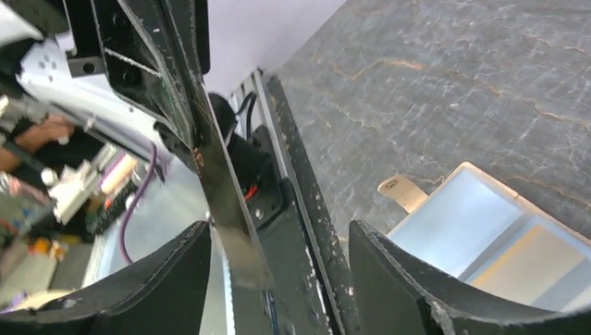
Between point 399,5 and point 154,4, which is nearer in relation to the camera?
point 154,4

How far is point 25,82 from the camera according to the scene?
48.0 centimetres

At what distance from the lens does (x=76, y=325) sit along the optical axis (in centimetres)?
5.1

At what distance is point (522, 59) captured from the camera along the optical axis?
1.151 ft

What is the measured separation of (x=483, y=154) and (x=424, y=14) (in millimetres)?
239

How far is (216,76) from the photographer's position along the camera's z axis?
790 millimetres

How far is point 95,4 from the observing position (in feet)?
0.635

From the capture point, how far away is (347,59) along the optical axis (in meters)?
0.564

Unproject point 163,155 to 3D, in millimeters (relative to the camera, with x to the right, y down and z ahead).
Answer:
(-282, -26, 843)

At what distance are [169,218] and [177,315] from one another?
2.113 ft

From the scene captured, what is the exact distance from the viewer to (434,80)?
0.414 m

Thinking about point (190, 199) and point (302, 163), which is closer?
point (302, 163)

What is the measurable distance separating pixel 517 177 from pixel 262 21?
57.1 centimetres

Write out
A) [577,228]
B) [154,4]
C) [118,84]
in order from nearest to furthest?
[154,4], [118,84], [577,228]

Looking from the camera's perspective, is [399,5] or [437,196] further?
[399,5]

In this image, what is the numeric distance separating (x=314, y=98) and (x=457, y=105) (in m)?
0.233

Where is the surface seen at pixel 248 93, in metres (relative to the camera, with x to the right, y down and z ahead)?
(-0.088, -0.136, 0.748)

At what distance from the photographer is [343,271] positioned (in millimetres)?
368

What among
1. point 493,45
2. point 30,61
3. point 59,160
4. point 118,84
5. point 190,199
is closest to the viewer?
point 118,84

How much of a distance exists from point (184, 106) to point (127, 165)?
2.933 ft

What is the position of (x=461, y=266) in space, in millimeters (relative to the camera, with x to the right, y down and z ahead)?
(115, 69, 277)

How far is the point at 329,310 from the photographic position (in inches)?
13.89

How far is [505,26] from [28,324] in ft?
1.438
